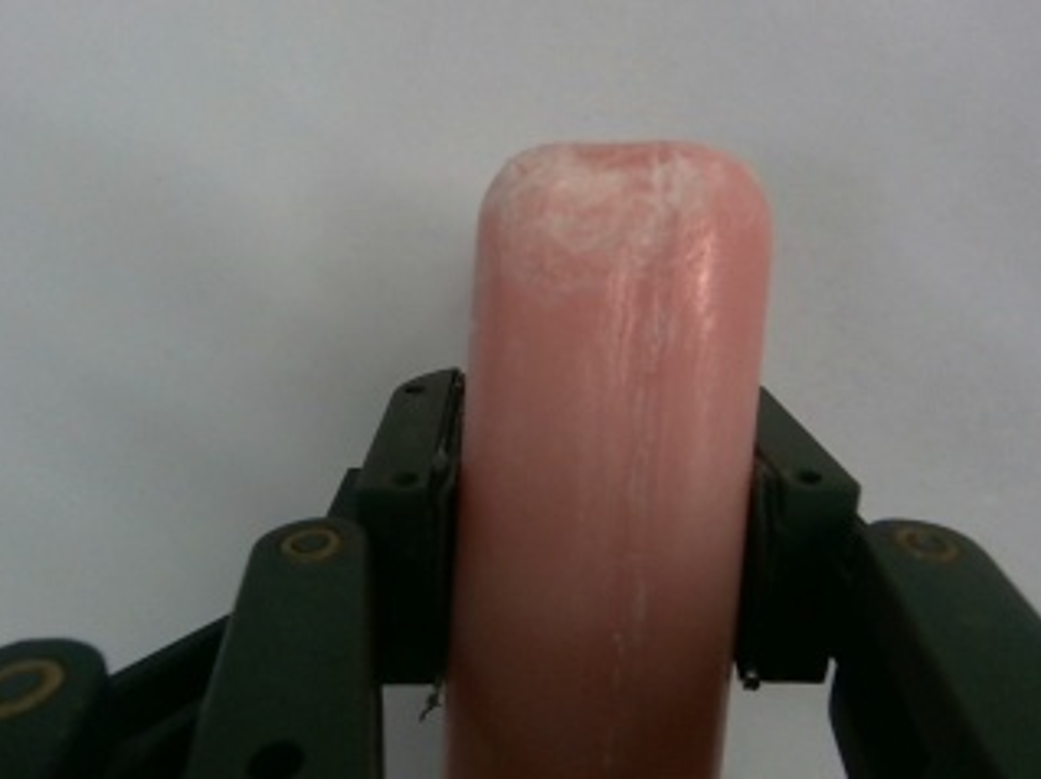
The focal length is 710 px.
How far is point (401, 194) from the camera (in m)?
0.120
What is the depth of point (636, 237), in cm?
6.8
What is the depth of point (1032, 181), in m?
0.115
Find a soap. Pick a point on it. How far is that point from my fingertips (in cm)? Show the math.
Where the fingertips would meet: at (569, 427), depth: about 11.2 cm
Soap: at (623, 243), depth: about 6.8 cm
Forward = object depth - fingertip depth = 6.8 - 11.2 = -4.4 cm
Right of the fingertips: about 0.2 cm
Down from the fingertips: about -2.0 cm
Distance = sqrt(forward^2 + right^2 + down^2) = sqrt((-4.4)^2 + 0.2^2 + (-2.0)^2) = 4.8 cm
